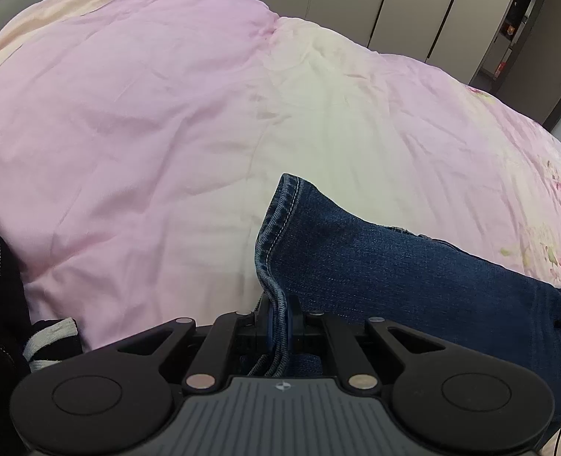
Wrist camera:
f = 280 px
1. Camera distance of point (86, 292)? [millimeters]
Roughly 183 millimeters.
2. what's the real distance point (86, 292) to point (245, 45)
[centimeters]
Roughly 45.2 centimeters.
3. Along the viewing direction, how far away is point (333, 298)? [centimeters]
Roughly 16.7 centimeters.
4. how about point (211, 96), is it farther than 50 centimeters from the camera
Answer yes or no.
No.
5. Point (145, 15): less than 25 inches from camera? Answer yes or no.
Yes.
